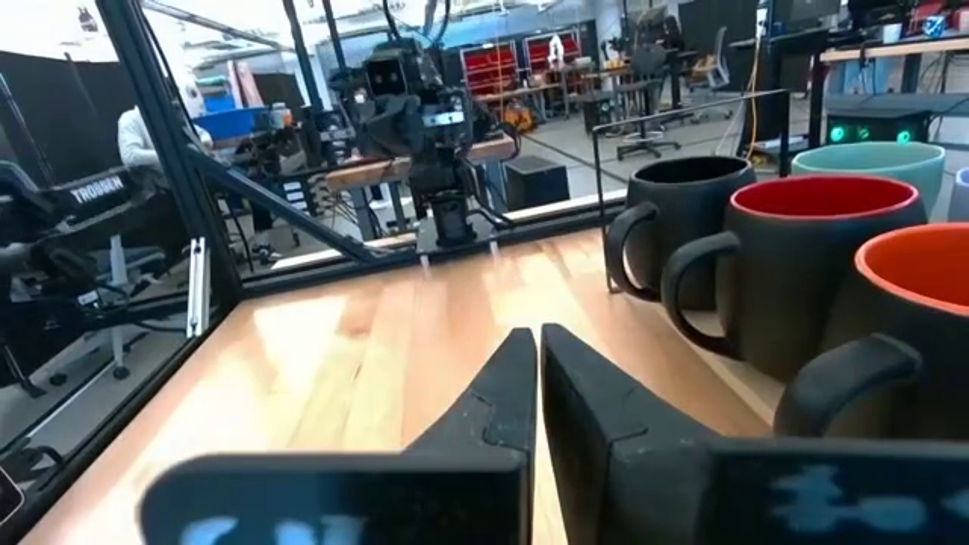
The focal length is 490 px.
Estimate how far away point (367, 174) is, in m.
1.928
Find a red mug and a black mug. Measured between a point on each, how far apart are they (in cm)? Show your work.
Red mug: at (810, 264), depth: about 26.9 cm
Black mug: at (689, 227), depth: about 36.4 cm
Gap in the image plane: about 4.0 cm
Depth gap = 36.4 - 26.9 = 9.5 cm
Straight-line distance = sqrt(gap in the image plane^2 + depth gap^2) = sqrt(4.0^2 + 9.5^2) = 10.3 cm
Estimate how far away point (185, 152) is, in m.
0.691
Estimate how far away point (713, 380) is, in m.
0.375
